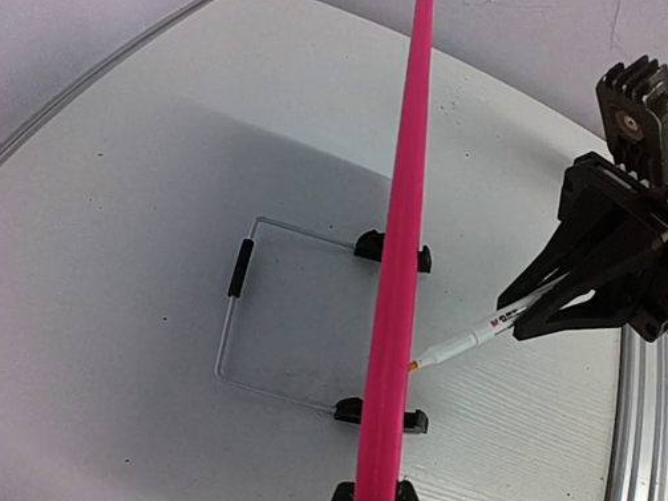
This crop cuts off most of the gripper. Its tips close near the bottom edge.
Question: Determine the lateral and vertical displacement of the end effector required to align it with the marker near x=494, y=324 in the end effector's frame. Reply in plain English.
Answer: In the tool frame, pointing the fingers straight at the marker near x=494, y=324 calls for a shift of 5.3 cm right and 2.4 cm down.

